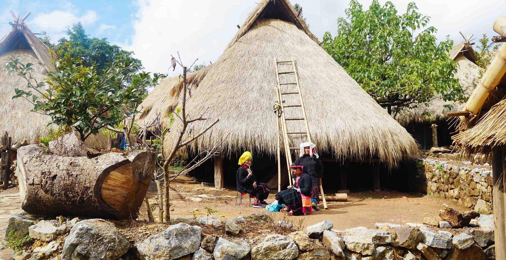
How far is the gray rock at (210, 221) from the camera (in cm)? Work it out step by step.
Edges: (198, 218), (222, 222)
Physical size ≈ 28.2 cm
Apparent size = √((222 − 198)² + (222 − 218)²) = 24 px
Focal length ≈ 350 px
Depth = focal length × physical size / apparent size = 350 × 28.2 / 24 = 411.2 cm
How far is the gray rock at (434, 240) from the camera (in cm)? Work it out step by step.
Edges: (421, 232), (452, 242)
Physical size ≈ 35.4 cm
Apparent size = √((452 − 421)² + (242 − 232)²) = 33 px
Depth = focal length × physical size / apparent size = 350 × 35.4 / 33 = 375.5 cm
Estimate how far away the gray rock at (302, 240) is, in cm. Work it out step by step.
Edges: (295, 231), (310, 250)
Physical size ≈ 24.0 cm
Apparent size = √((310 − 295)² + (250 − 231)²) = 24 px
Depth = focal length × physical size / apparent size = 350 × 24.0 / 24 = 350.0 cm
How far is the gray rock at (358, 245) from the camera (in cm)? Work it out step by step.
Edges: (342, 240), (374, 247)
Physical size ≈ 34.1 cm
Apparent size = √((374 − 342)² + (247 − 240)²) = 33 px
Depth = focal length × physical size / apparent size = 350 × 34.1 / 33 = 361.7 cm
